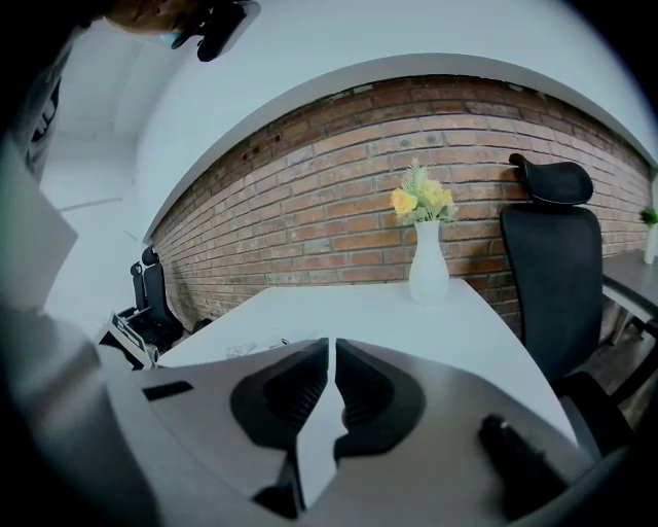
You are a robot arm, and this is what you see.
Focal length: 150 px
[INFO] camera range to point 457,355: 195 millimetres
[INFO] measured depth of point 193,295: 1168 millimetres
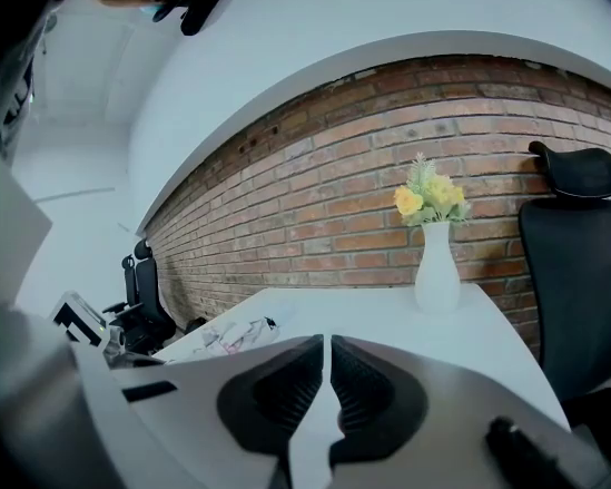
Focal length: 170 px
[INFO] camera range to point 328,253: 574 millimetres
[INFO] measured depth of point 217,330: 213 millimetres
